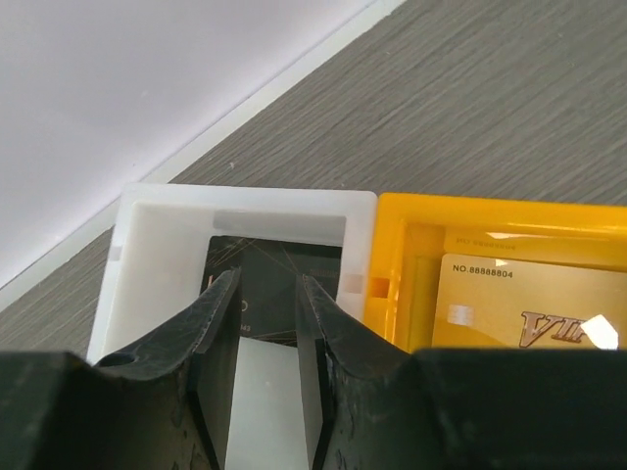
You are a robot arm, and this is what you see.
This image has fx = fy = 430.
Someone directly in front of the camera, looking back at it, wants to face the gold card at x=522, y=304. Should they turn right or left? left
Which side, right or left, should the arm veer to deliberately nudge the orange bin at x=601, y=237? right
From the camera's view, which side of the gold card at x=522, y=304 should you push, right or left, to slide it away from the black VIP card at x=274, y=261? left
